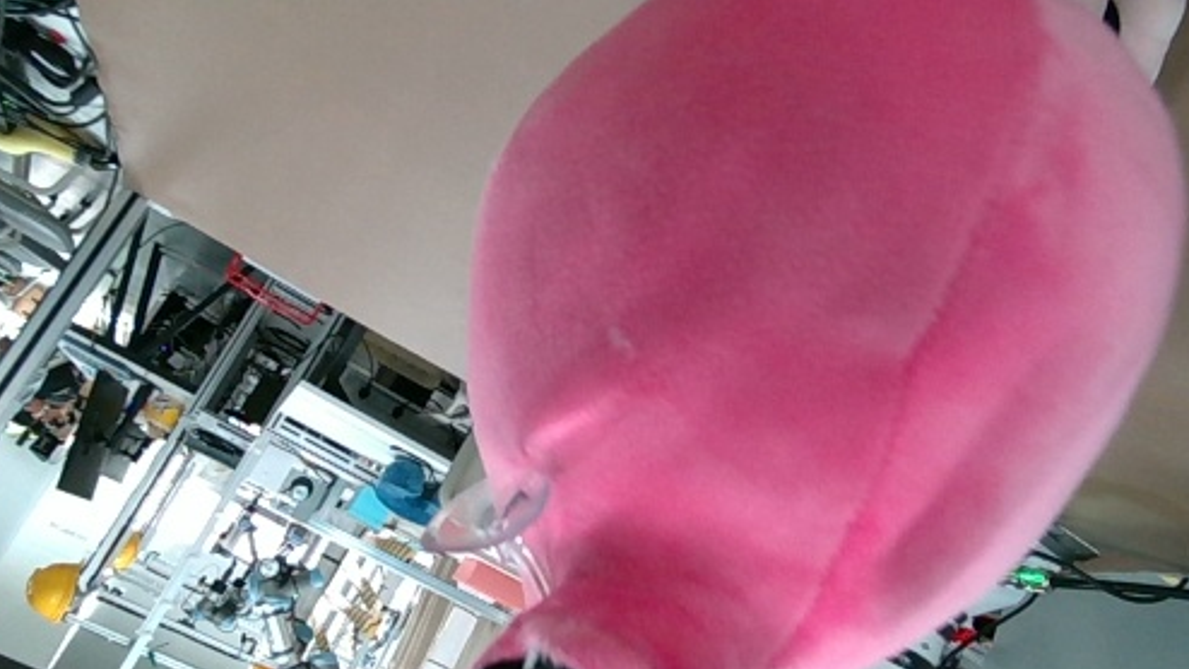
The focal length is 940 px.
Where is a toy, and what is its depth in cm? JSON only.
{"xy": [829, 249], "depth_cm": 17.2}
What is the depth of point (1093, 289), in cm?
18.4
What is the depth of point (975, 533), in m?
0.181
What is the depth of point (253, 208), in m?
1.188
